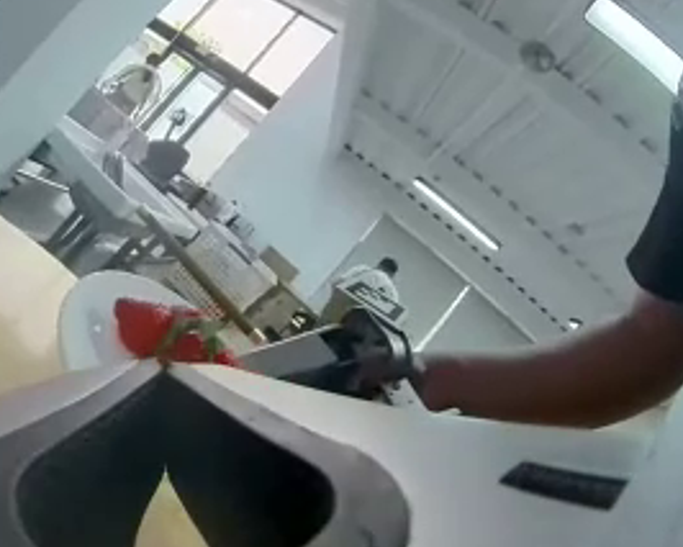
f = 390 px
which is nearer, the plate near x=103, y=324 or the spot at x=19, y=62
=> That would be the plate near x=103, y=324.
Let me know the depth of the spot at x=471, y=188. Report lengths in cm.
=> 408.3 centimeters.
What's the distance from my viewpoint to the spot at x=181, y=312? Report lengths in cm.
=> About 23.7 centimeters from the camera.
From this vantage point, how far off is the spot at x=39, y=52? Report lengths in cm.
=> Estimated at 48.4 centimeters.
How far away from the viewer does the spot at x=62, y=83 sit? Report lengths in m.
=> The spot at x=62, y=83 sits about 0.587 meters away.
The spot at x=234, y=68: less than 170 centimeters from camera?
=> No
